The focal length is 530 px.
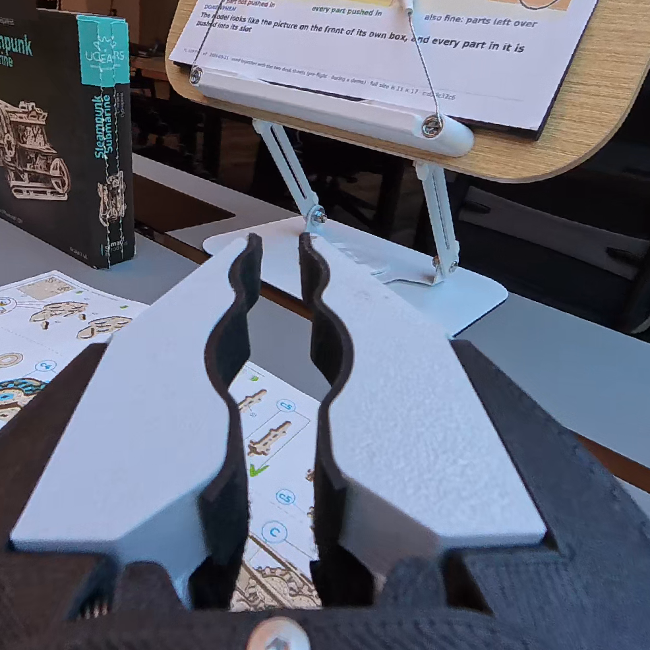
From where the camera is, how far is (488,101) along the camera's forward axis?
0.870 feet

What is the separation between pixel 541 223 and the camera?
48.38 inches

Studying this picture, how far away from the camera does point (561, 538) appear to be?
68 mm

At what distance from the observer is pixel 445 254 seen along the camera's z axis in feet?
1.342

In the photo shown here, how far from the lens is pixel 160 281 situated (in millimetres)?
380

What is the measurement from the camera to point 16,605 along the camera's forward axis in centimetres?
5.8

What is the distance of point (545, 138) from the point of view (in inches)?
10.14

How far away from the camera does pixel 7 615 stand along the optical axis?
0.187 feet

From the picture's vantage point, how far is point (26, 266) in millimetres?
372
